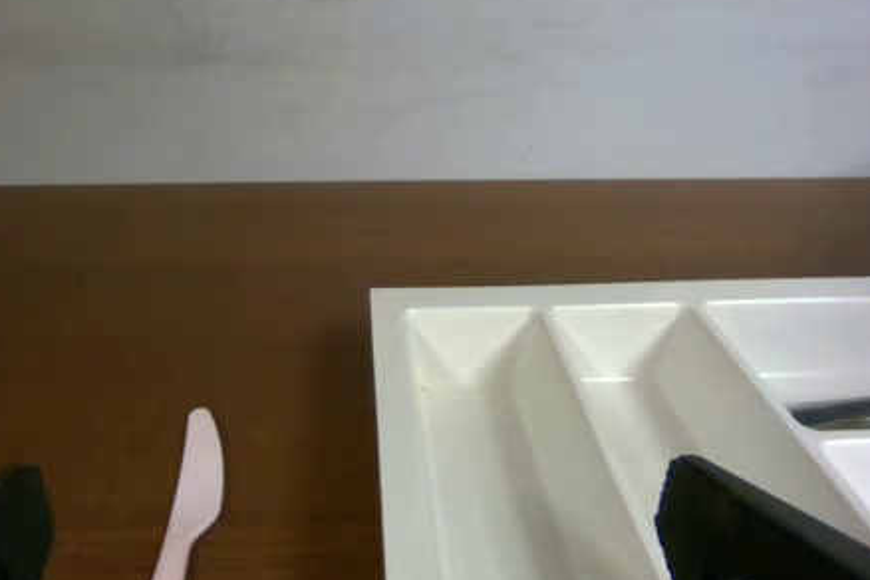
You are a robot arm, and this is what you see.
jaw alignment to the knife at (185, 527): left by 7.6 cm; down by 15.6 cm
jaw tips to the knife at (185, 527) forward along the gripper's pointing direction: 13.3 cm
